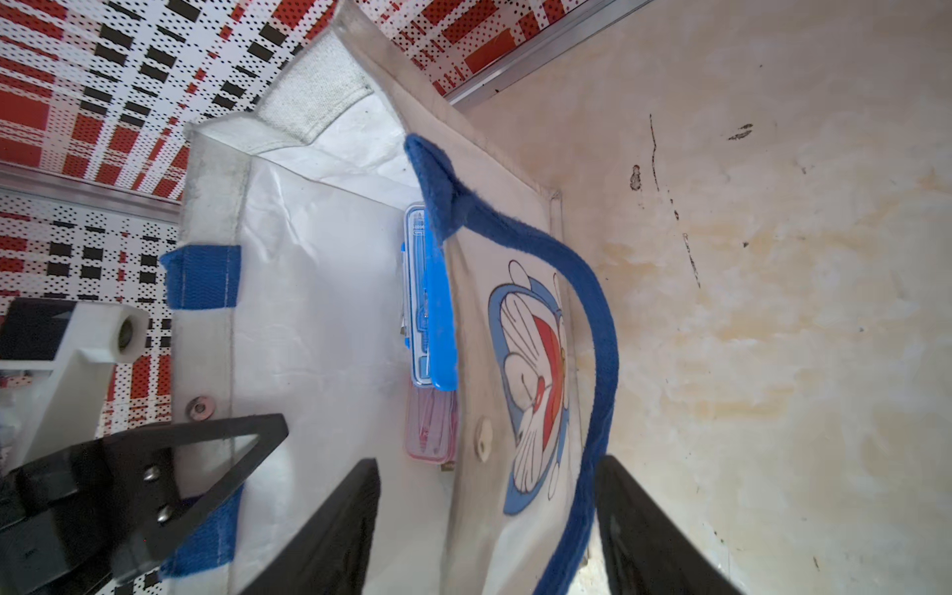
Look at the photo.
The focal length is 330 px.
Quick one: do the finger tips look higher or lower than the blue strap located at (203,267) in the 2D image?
lower

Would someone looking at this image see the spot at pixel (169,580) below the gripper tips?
yes

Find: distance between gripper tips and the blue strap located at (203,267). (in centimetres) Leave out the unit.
21.1

